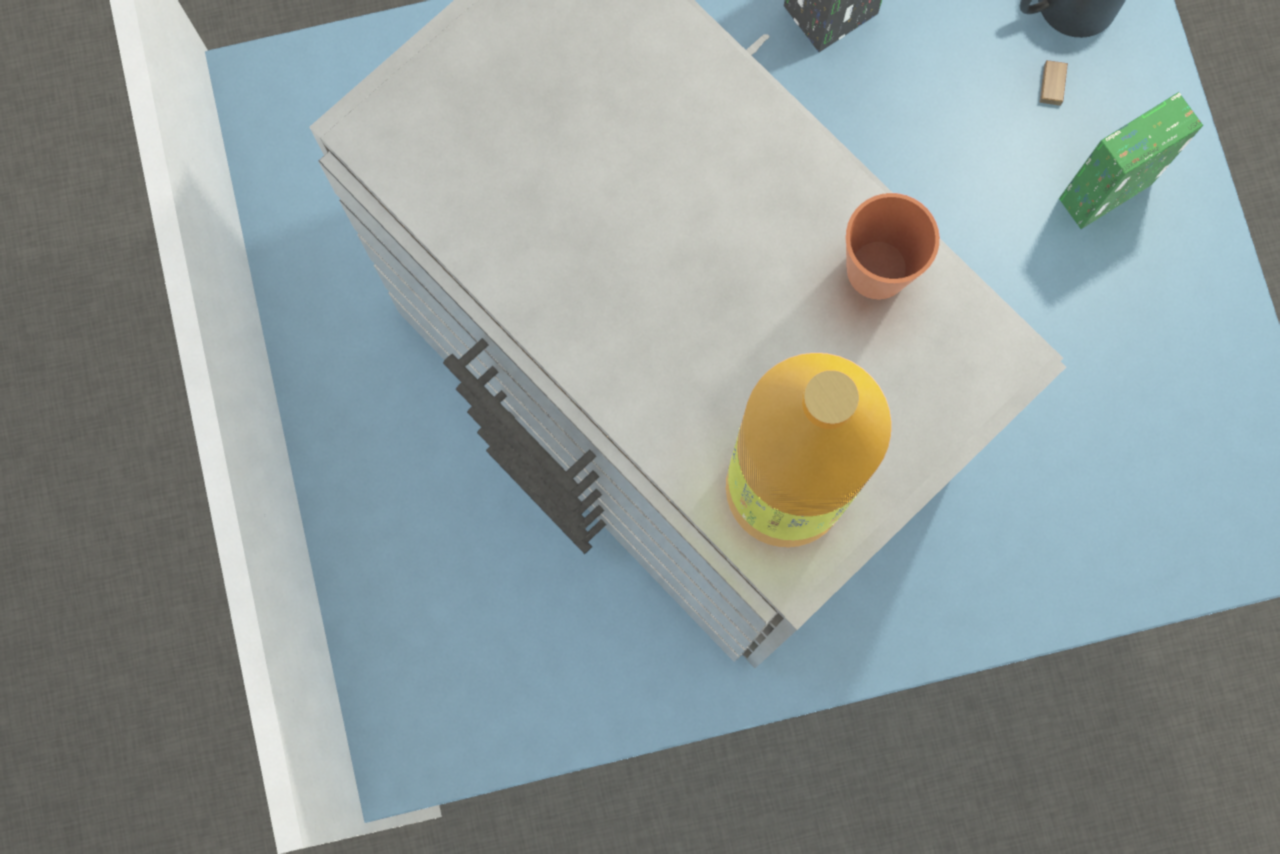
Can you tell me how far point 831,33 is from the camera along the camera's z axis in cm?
180.4

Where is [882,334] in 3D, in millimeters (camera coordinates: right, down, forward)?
(179, -68, 1286)

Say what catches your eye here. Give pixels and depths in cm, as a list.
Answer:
- bottle [806, 448]: 99.4 cm
- box [1130, 160]: 163.4 cm

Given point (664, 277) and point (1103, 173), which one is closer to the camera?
point (664, 277)

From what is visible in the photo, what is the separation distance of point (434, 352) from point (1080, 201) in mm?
673

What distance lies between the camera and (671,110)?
4.331 feet

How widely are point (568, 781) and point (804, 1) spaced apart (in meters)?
1.088

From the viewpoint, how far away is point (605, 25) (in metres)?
1.334

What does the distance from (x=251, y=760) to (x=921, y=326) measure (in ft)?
4.495

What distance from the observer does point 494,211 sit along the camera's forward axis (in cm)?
130.5

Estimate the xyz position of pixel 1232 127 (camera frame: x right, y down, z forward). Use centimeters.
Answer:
(85.0, -43.0, 249.6)

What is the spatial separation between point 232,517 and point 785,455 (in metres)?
0.588

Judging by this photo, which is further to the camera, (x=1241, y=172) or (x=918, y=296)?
(x=1241, y=172)

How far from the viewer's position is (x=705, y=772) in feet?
7.614

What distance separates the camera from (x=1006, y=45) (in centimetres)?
183.9

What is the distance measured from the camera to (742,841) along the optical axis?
2303 millimetres

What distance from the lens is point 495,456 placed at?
1.695m

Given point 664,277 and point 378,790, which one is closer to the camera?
point 664,277
